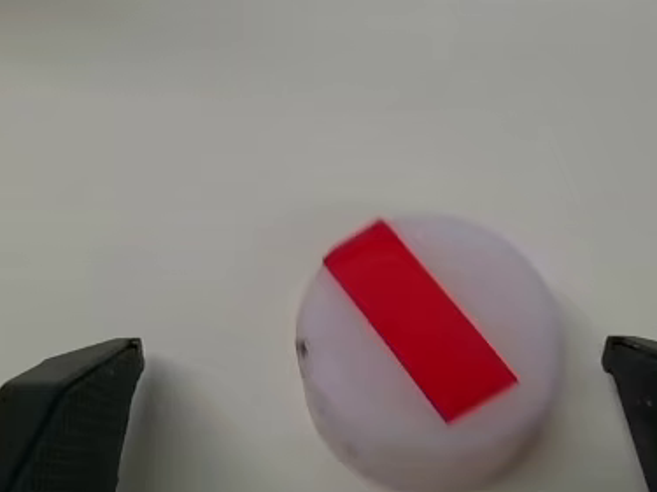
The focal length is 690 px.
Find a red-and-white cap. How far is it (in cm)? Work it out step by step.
Location: (428, 347)
Edge pixels: (298, 354), (561, 354)
Apparent size = 561 - 298 = 263 px
Physical size: about 3.6 cm
Depth = focal length * physical size / apparent size = 690 * 3.6 / 263 = 9.4 cm
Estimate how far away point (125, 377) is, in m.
0.089
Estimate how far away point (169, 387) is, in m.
0.111
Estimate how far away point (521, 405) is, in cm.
9.1
